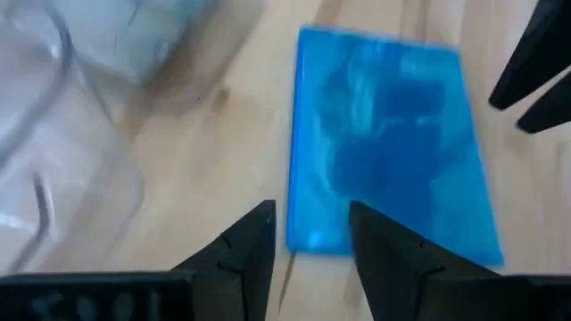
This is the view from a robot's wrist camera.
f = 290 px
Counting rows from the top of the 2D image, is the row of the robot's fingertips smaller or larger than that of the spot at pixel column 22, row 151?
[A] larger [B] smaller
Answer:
A
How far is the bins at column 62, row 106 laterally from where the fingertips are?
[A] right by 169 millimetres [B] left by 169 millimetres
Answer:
B
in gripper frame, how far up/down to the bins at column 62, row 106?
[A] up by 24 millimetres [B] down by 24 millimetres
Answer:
A
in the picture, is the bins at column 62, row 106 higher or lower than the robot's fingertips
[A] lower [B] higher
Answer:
B
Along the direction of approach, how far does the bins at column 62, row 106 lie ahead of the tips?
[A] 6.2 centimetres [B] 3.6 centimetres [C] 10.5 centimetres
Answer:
C
